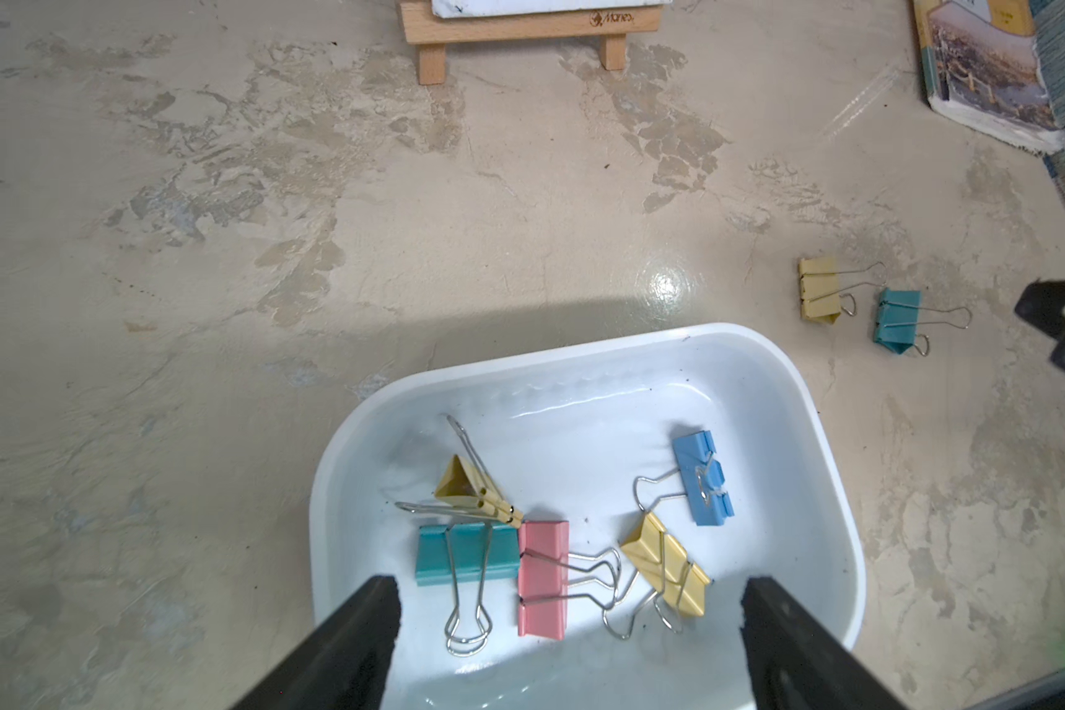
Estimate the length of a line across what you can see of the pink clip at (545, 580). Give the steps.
Actual span: about 2.6 cm
Opposite edges: (518, 580), (567, 580)
Apparent span = 567 - 518 = 49 px
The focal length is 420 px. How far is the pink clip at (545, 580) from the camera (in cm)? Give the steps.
Distance from the camera = focal length * actual span / apparent span = 420 * 2.6 / 49 = 22.3 cm
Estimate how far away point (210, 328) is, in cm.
23.3
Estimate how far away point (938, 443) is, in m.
0.343
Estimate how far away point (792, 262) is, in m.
0.352
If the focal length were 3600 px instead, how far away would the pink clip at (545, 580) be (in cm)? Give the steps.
Distance from the camera = focal length * actual span / apparent span = 3600 * 2.6 / 49 = 191.0 cm
